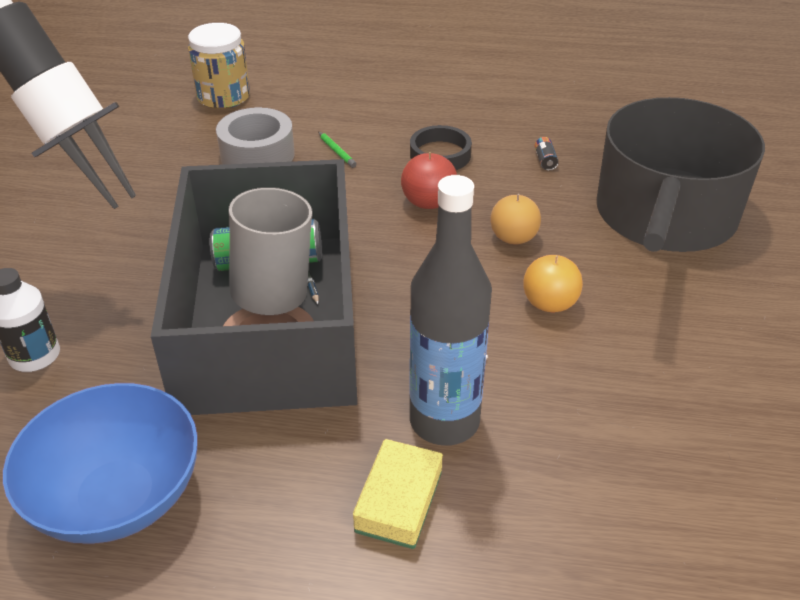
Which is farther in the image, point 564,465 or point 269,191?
point 269,191

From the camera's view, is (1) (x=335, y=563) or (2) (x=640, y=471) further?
(2) (x=640, y=471)

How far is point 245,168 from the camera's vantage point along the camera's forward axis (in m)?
1.099

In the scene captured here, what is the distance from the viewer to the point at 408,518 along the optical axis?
826 mm

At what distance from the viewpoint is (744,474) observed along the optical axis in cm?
90.2

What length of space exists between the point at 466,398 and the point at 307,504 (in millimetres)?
188

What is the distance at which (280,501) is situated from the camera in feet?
2.884

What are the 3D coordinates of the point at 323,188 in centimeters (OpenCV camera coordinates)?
(-9.7, -14.1, 112.8)

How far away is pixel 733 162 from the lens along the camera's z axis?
1.229 m

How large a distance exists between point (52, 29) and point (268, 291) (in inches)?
37.85

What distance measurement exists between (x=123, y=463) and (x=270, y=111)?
627 mm

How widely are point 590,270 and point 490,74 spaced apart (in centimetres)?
52.3

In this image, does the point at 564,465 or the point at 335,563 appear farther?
the point at 564,465

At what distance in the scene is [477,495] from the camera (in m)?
0.884

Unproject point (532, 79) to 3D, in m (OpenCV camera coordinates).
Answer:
(0.224, -0.372, 1.507)

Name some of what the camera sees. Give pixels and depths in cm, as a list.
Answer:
- bottle (449, 325): 81.4 cm
- bowl (101, 463): 90.8 cm

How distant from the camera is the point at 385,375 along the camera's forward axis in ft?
3.294

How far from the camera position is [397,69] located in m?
1.534
